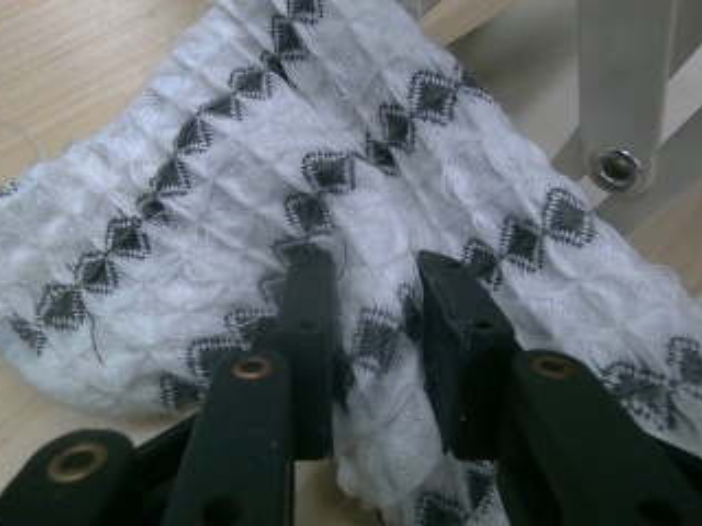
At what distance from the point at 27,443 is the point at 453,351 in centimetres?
9.9

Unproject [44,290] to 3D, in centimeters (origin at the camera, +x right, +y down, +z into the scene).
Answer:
(-6.5, 0.6, 9.8)

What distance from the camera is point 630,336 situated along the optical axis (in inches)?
3.48

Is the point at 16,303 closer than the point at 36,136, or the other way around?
the point at 16,303

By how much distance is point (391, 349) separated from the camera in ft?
0.30

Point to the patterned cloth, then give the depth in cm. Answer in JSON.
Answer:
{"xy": [323, 187], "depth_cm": 10.6}

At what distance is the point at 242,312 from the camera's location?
10.1 cm

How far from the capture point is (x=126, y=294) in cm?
9.7

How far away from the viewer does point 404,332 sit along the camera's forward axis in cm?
9.2

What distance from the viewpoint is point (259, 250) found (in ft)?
0.36

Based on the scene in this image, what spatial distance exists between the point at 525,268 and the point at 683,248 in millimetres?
82

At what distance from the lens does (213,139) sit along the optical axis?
113 mm

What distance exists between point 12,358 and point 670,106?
8.42 inches

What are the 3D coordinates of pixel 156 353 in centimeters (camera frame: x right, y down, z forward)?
(-3.8, 1.8, 9.1)

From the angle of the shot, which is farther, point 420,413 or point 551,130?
point 551,130

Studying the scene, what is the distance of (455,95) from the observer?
0.10m

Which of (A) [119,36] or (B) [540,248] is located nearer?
(B) [540,248]
